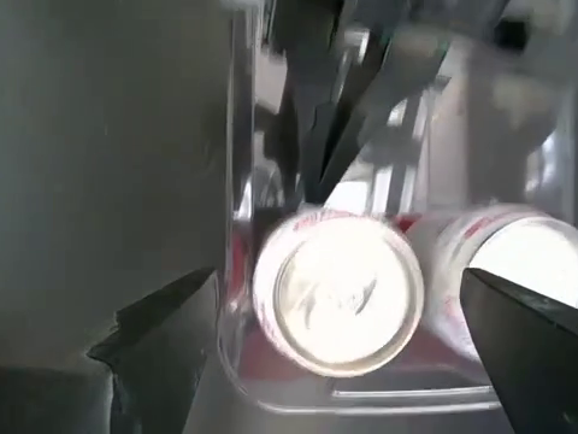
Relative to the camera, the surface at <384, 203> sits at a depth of 26.7 cm.
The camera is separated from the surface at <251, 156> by 26.2 cm.
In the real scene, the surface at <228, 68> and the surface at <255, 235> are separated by 11.4 cm, point to point.
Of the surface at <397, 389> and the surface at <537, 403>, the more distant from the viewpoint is the surface at <397, 389>.
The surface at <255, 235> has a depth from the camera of 25.9 cm.
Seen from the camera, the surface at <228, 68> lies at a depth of 26.2 cm.
